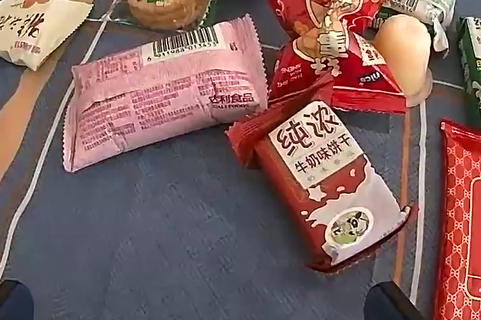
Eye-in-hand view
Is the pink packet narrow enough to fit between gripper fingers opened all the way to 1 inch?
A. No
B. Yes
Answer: A
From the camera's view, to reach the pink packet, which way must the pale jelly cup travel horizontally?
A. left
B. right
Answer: A
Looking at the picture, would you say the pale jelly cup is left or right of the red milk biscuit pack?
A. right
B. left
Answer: A
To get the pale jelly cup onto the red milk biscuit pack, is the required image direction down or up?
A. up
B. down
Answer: B
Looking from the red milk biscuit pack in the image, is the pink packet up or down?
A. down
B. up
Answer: B
